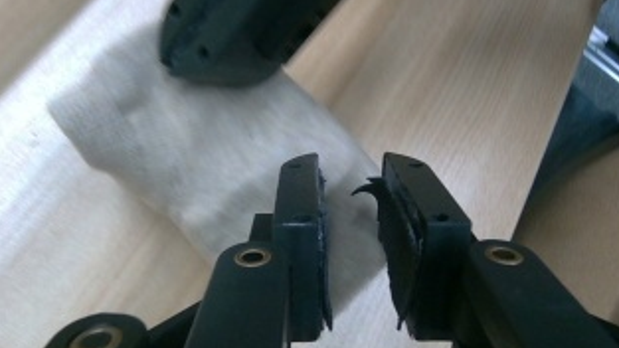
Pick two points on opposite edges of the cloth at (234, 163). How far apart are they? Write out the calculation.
True span ~ 4.3 cm
Edges: (182, 228), (298, 85)
Apparent span = sqrt((298 - 182)**2 + (228 - 85)**2) = 184 px
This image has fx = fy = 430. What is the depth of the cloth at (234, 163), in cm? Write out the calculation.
Distance = focal length * true span / apparent span = 430 * 4.3 / 184 = 10.0 cm
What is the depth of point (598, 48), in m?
1.028
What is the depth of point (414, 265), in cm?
7.0
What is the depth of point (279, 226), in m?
0.066
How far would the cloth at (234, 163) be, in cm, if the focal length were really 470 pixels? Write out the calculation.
Distance = focal length * true span / apparent span = 470 * 4.3 / 184 = 11.0 cm
